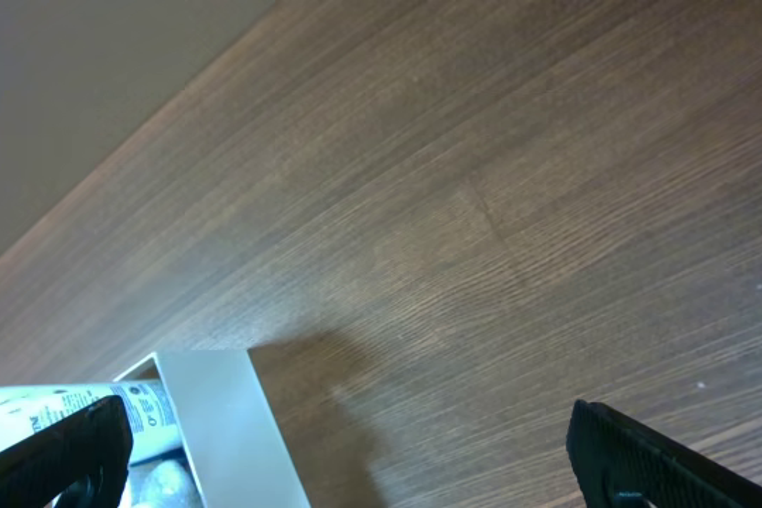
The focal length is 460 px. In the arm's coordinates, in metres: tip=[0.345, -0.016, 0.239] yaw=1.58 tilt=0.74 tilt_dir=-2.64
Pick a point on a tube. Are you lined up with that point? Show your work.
Tube: at (28, 414)
Going straight down, the gripper lands at: (504, 371)
Offset right in the picture ≈ -0.236 m
Offset up in the picture ≈ -0.023 m
Picture right, in the arm's axes = (cos(yaw), sin(yaw)) = (cos(1.58), sin(1.58)) = (-0.009, 1.000)
Picture up, in the arm's axes = (-sin(yaw), cos(yaw)) = (-1.000, -0.009)
Move = offset right · picture right + offset up · picture up = -0.236 · (-0.009, 1.000) + (-0.023) · (-1.000, -0.009) = (0.025, -0.236) m
New position = tip + move = (0.345, -0.016) + (0.025, -0.236) = (0.370, -0.252) m
Distance to move = √(0.025² + (-0.236)²) = 0.237 m
Lined up (within 0.02 m)? 0.237 ≥ 0.02, so no
